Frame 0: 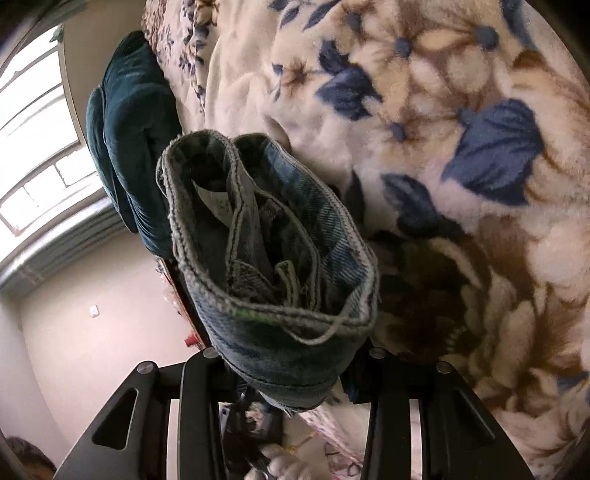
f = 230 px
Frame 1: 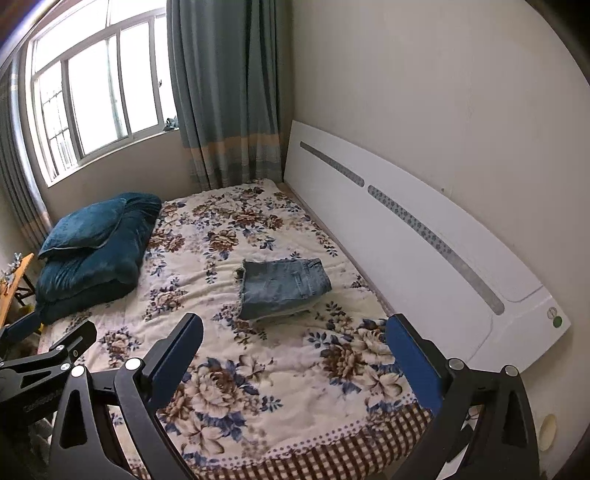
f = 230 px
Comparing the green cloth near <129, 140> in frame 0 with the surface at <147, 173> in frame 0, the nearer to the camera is the green cloth near <129, 140> in frame 0.
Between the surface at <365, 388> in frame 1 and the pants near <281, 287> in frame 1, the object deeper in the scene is the pants near <281, 287> in frame 1.
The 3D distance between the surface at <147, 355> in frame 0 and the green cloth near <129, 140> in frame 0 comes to 1.65 meters.
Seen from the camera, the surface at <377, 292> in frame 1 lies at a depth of 0.94 meters.
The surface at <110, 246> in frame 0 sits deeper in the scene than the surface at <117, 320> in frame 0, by 0.31 meters.
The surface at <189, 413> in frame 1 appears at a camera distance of 0.54 meters.
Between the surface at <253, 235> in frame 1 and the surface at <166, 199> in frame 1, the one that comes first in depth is the surface at <253, 235> in frame 1.
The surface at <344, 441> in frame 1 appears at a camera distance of 0.48 meters.
